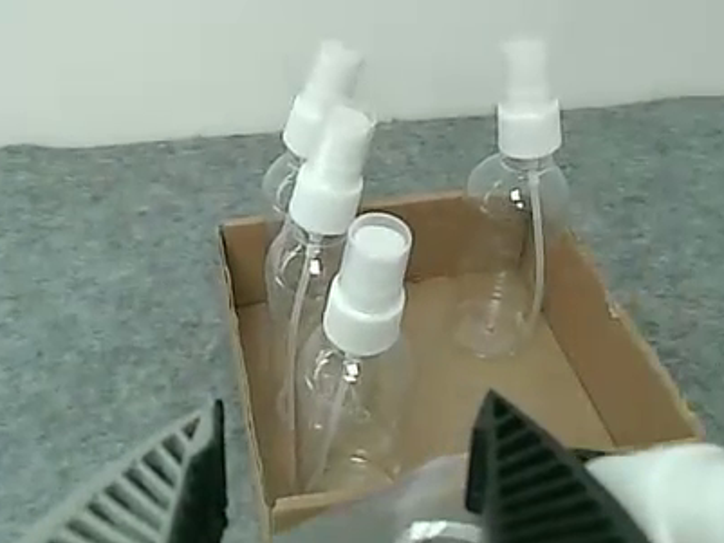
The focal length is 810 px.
<question>In three-dimensional space, how far apart are the surface at (x=437, y=159) and the surface at (x=560, y=255)?</question>
<answer>0.138 m</answer>
<question>Give the 3D distance separating the surface at (x=544, y=518) and the surface at (x=714, y=76).</question>
<answer>0.615 m</answer>
<question>Is the surface at (x=544, y=518) more remote from the camera than the surface at (x=688, y=251)? True or false?</question>
<answer>False</answer>
<question>Need to know if the surface at (x=560, y=255) is further from the camera than the surface at (x=714, y=76). True or false?</question>
<answer>False</answer>
<question>How far away from the viewer does the surface at (x=192, y=376) sit?</question>
<answer>0.404 m</answer>
<question>How far back from the lens is the surface at (x=556, y=533)?</question>
<answer>0.092 m</answer>
<question>What's the length of the vector from the surface at (x=556, y=533) to the surface at (x=192, y=376)?</question>
<answer>0.331 m</answer>
